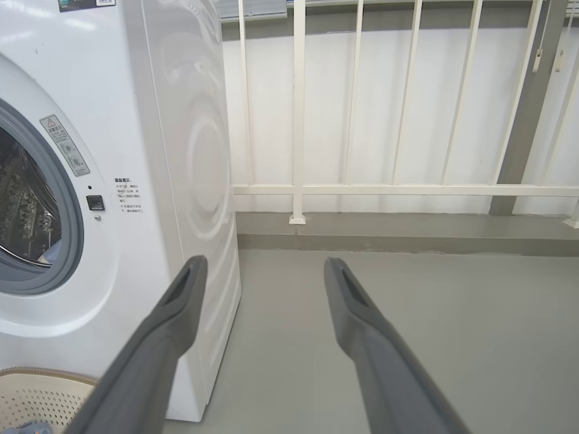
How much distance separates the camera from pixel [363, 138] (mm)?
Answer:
1111
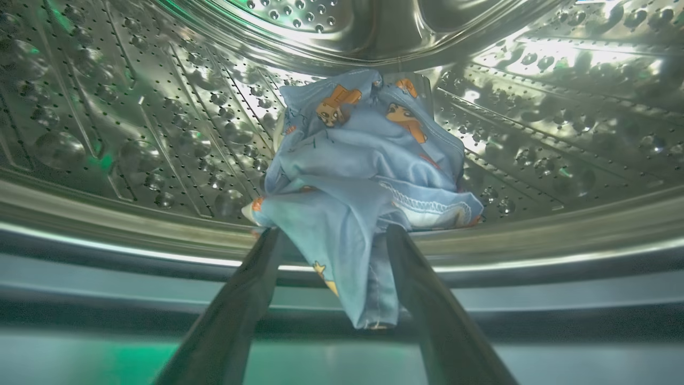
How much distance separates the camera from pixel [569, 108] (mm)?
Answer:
219
